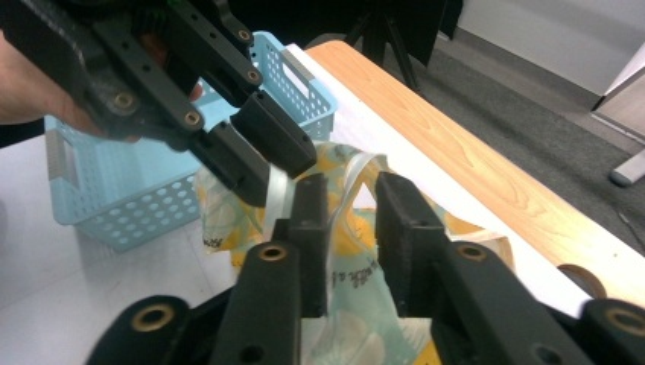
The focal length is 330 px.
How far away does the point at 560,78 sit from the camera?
1.456 meters

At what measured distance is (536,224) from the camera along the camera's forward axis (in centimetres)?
38.4

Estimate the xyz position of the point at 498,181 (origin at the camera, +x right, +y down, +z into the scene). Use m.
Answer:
(0.226, 0.000, 0.422)

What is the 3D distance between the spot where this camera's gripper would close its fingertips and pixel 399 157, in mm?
324

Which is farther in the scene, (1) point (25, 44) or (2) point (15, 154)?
(2) point (15, 154)

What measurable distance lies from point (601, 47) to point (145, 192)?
168.9 centimetres

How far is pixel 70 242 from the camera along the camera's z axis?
367mm

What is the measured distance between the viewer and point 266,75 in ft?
1.668

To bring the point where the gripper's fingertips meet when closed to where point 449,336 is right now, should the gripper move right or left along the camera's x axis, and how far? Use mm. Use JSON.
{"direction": "right", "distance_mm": 17}

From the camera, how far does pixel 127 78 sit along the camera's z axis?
11.8 centimetres

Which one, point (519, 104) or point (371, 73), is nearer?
point (371, 73)

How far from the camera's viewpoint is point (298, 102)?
44.6 centimetres

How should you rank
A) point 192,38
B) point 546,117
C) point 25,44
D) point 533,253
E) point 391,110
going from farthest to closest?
point 546,117 → point 391,110 → point 533,253 → point 192,38 → point 25,44

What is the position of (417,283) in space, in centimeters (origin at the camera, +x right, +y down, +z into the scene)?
(2.2, 2.3, 7.6)

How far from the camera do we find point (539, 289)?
1.040 feet

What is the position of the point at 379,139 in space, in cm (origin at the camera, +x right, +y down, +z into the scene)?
(7.8, -5.8, 45.2)

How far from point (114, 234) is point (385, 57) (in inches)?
66.51

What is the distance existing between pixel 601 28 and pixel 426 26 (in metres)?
0.649

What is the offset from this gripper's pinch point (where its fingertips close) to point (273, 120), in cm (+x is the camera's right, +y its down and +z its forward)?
(-2.9, -3.2, 2.6)

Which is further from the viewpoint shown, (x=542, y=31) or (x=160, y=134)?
(x=542, y=31)

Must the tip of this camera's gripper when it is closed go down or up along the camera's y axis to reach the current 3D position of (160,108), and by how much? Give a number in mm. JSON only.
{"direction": "up", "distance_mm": 34}

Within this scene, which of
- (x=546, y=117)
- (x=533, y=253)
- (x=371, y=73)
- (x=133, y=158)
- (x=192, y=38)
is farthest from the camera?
(x=546, y=117)

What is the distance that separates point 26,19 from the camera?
0.341ft

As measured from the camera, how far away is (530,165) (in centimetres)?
125.3

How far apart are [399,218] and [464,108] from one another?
1.552 m

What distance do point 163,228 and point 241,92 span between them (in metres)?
0.259

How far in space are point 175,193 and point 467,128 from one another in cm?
132.2
